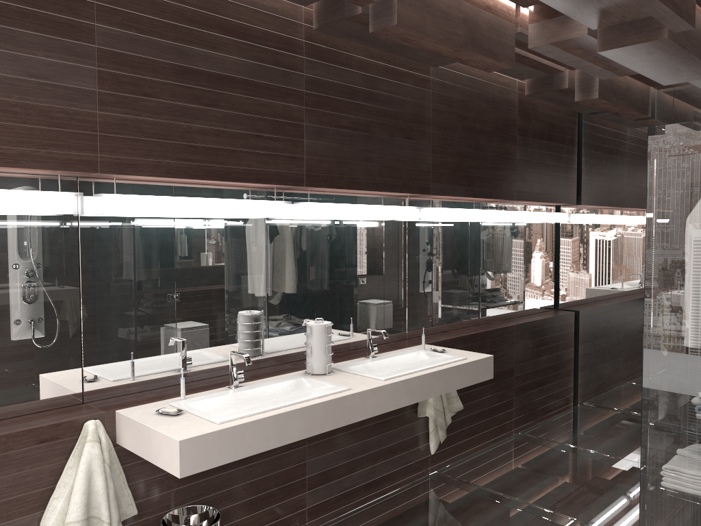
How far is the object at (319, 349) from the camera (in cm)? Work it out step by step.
Edge pixels: (318, 318), (319, 374)
Real size ≈ 27.8 cm
Size in the image = √((319 - 318)² + (374 - 318)²) = 56 px
Focal length ≈ 610 px
Depth = focal length · real size / size in the image = 610 · 27.8 / 56 = 302.8 cm
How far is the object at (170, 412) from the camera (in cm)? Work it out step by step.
Edge pixels: (155, 411), (182, 412)
Real size ≈ 10.3 cm
Size in the image = √((182 - 155)² + (412 - 411)²) = 27 px
Depth = focal length · real size / size in the image = 610 · 10.3 / 27 = 232.7 cm
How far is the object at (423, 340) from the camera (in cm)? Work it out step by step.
Edge pixels: (423, 327), (423, 350)
Real size ≈ 13.4 cm
Size in the image = 350 - 327 = 23 px
Depth = focal length · real size / size in the image = 610 · 13.4 / 23 = 355.4 cm
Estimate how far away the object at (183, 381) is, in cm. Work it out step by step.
Edge pixels: (182, 367), (183, 399)
Real size ≈ 13.4 cm
Size in the image = √((183 - 182)² + (399 - 367)²) = 32 px
Depth = focal length · real size / size in the image = 610 · 13.4 / 32 = 255.4 cm
